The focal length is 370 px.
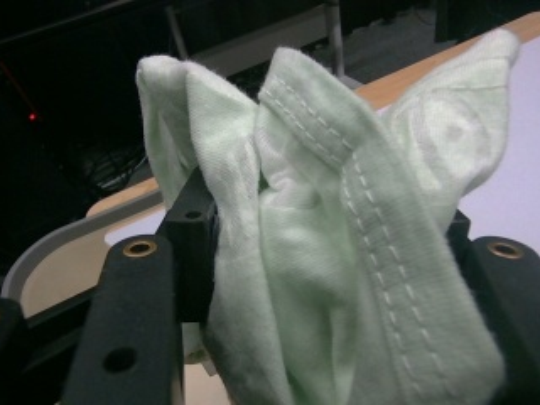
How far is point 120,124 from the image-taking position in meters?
1.689

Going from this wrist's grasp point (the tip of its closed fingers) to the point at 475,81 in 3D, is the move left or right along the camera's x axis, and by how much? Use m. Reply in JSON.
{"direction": "right", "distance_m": 0.034}

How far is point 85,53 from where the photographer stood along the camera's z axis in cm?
148.9

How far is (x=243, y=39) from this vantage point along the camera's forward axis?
5.581 ft

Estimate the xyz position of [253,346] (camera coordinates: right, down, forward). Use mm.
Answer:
(-3, 29, 74)

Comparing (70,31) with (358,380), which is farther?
(70,31)

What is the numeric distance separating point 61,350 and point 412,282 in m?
0.062

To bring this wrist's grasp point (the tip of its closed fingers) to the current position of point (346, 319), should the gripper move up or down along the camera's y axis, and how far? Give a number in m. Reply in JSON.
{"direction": "down", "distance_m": 0.021}

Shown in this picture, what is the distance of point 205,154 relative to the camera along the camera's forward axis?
8.7 centimetres

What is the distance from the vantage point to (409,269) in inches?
2.41

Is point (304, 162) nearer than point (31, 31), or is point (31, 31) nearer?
point (304, 162)

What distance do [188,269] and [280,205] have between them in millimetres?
24

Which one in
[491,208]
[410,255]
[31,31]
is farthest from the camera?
[31,31]

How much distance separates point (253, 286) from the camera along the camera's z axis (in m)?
0.074

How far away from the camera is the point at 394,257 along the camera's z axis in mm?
63

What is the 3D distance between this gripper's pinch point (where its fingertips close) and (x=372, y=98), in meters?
0.449

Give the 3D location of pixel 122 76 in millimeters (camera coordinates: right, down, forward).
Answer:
(-628, -536, 1566)

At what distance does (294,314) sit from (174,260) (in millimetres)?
27

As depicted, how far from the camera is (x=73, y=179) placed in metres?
1.614

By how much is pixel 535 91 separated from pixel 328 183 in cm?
47.0

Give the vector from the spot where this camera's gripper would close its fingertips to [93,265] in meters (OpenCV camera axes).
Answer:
(-0.141, 0.044, 0.158)

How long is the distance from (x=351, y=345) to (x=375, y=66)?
2.163m

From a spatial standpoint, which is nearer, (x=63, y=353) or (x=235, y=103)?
(x=63, y=353)

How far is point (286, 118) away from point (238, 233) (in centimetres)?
2.7

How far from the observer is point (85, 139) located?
171.5 centimetres

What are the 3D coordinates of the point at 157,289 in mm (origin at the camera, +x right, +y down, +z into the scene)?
(-19, 15, 63)

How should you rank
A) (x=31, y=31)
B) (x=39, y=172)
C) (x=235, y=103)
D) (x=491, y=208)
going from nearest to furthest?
(x=235, y=103) → (x=491, y=208) → (x=31, y=31) → (x=39, y=172)
